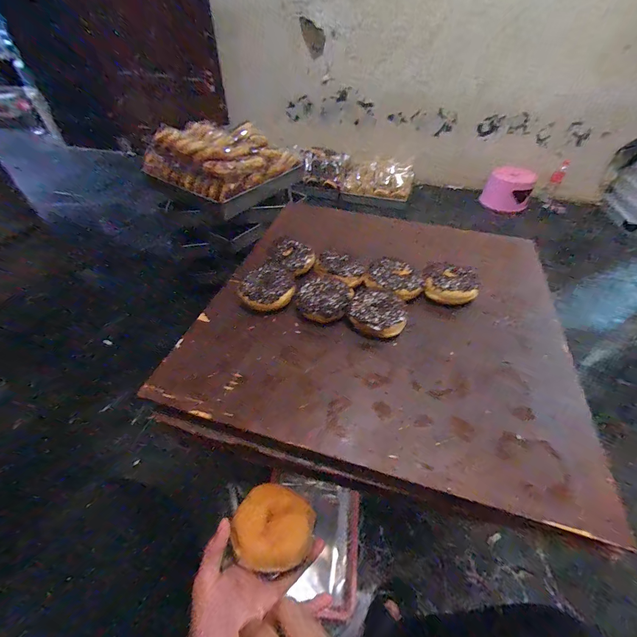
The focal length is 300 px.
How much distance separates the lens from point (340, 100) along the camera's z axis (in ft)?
6.209

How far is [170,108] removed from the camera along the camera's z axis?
895 mm

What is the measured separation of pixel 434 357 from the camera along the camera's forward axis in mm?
450

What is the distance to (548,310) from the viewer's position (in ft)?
1.733

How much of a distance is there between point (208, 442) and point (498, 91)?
222.5 centimetres

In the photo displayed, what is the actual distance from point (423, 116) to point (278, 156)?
128.5cm

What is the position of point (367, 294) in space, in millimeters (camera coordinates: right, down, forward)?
(82, -40, 501)

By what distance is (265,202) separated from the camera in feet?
3.436

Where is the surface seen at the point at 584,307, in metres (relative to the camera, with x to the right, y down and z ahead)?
(1.105, -0.045, 1.259)

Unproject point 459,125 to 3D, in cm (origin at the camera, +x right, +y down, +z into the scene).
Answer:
(82.8, -113.1, 177.9)

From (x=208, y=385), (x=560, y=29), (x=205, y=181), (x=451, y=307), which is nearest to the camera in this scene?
(x=208, y=385)

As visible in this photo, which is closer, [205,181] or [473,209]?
[205,181]

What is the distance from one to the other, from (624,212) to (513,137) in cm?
72.2

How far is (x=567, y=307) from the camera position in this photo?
4.205 feet

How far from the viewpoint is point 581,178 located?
1742 mm

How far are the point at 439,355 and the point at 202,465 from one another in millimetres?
354

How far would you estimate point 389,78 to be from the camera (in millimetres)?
1742

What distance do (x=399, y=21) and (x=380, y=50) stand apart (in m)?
0.142

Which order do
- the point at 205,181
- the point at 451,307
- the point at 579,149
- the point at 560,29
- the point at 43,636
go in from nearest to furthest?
1. the point at 43,636
2. the point at 451,307
3. the point at 205,181
4. the point at 560,29
5. the point at 579,149

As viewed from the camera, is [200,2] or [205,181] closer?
[205,181]

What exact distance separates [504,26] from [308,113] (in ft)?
3.620

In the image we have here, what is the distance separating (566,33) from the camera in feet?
4.934

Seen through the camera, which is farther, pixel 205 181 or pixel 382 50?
pixel 382 50
